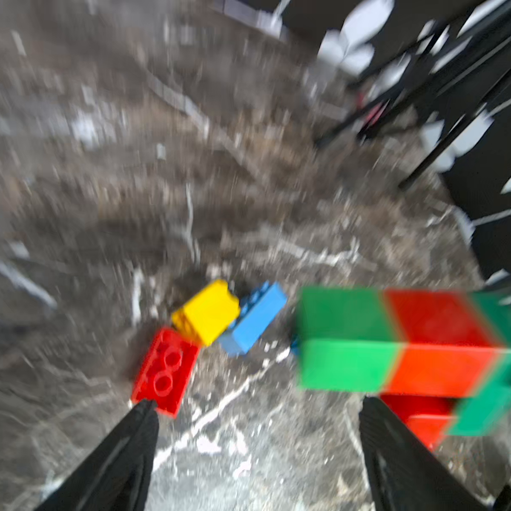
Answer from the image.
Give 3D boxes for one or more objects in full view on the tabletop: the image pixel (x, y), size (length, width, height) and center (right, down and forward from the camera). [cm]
yellow toy brick: [209, 313], [4.4, 3.3, 3.2], [-4.2, 4.5, 23.7] cm

